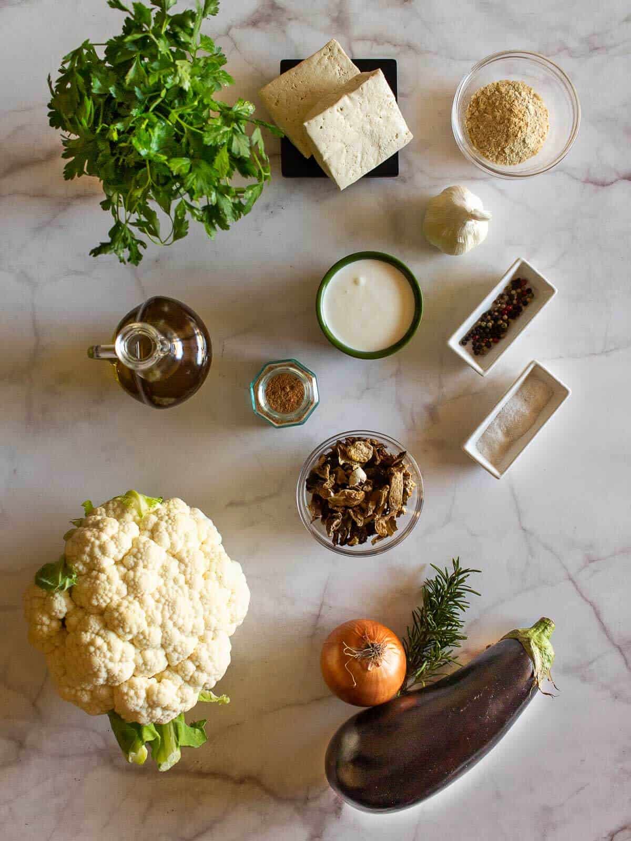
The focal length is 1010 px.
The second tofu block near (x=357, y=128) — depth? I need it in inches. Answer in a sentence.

Along the camera's viewing axis, the second tofu block near (x=357, y=128) is 33.2 inches out.

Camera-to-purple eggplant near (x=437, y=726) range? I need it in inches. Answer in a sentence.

Looking through the camera, the purple eggplant near (x=437, y=726) is about 33.7 inches away.

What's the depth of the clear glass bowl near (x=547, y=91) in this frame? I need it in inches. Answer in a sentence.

The clear glass bowl near (x=547, y=91) is at a depth of 35.7 inches.

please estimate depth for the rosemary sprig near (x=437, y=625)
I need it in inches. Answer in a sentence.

In this image, the depth of the rosemary sprig near (x=437, y=625) is roughly 34.4 inches.

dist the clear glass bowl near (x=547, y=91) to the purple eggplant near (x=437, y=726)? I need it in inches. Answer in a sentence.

The distance of the clear glass bowl near (x=547, y=91) from the purple eggplant near (x=437, y=726) is about 22.3 inches.

